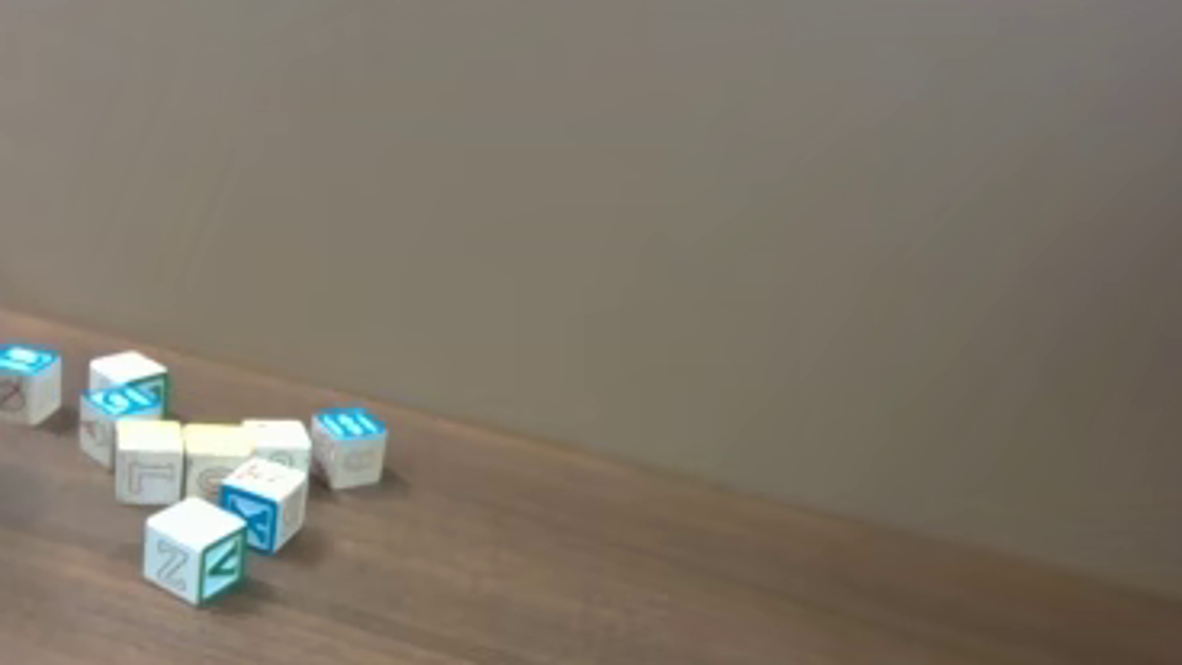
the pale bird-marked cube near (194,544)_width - 0.041 meters
